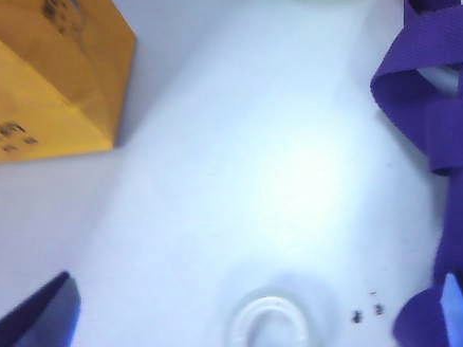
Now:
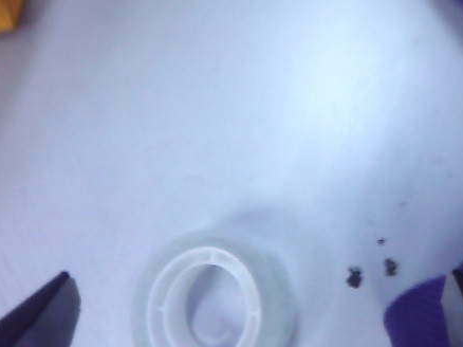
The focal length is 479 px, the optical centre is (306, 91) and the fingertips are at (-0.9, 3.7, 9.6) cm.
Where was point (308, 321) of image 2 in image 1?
[329, 345]
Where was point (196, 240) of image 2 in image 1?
[260, 293]
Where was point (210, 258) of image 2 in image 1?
[270, 305]
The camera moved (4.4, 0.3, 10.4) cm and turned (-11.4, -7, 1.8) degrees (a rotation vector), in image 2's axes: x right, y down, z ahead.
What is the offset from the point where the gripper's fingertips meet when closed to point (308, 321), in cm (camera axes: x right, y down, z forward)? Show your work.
Match in image 1: (329, 345)
Lens distortion: small
With the camera's turn undone = (329, 345) rotated by (11.4, 7, -1.8) degrees = (390, 234)
Shift in y = 234 − 321 = -87 px
Pixels from centre = 234 − 91 = 143 px
Depth = (focal length × move down − pixels from centre × move ahead) ÷ shift = (479 × 0.3 − 143 × 10.4) ÷ (-87) = (143.7 − 1487.2) ÷ (-87) = -1343.5 ÷ (-87) = 15.4 cm
Right of the camera = (x − centre x) × depth ÷ focal length = (308 − 306) × 15.4 ÷ 479 = 0.1 cm
Down from the camera = (y − centre y) × depth ÷ focal length = (321 − 91) × 15.4 ÷ 479 = 7.4 cm
From the fingertips = (right, down, depth) − fingertips = (0.1, 7.4, 15.4) − (-0.9, 3.7, 9.6) = (1.0, 3.7, 5.8) cm
Would the fingertips close on that exact spot? no
